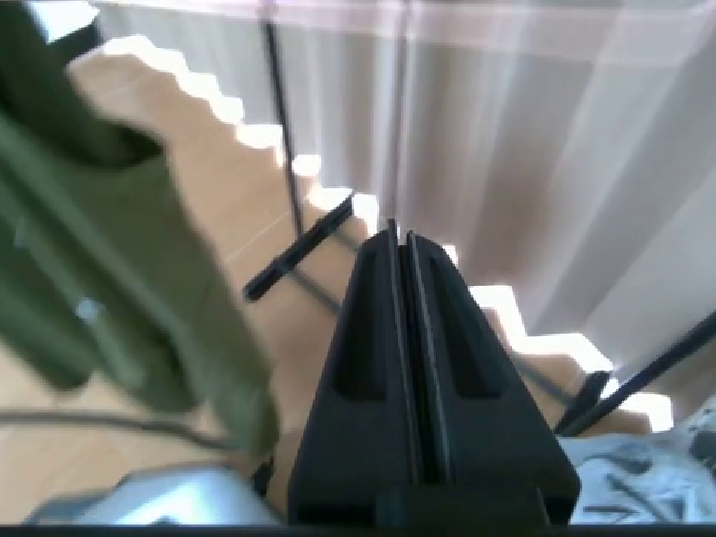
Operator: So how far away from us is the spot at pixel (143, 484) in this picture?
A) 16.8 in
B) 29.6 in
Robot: B
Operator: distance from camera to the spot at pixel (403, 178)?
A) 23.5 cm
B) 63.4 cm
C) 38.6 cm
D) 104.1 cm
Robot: D
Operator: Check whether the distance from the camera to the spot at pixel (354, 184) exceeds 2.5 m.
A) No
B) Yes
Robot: A
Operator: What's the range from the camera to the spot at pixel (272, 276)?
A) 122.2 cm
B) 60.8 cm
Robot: A
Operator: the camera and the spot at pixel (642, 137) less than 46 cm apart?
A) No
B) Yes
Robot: A
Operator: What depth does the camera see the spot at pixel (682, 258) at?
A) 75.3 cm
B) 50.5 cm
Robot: A
